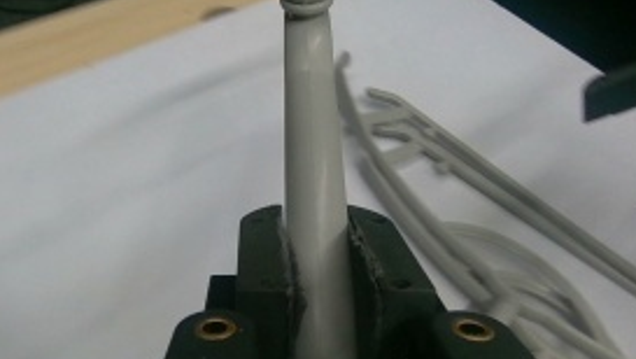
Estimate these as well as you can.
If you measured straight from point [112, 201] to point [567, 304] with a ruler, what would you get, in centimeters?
29.5 centimeters
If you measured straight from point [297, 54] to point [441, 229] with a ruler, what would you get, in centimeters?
21.8 centimeters
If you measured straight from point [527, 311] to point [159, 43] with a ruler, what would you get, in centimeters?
34.3 centimeters
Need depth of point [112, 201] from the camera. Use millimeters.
317 millimeters
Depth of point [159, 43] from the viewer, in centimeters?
42.4 centimeters
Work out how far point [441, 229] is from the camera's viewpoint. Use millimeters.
336 millimeters
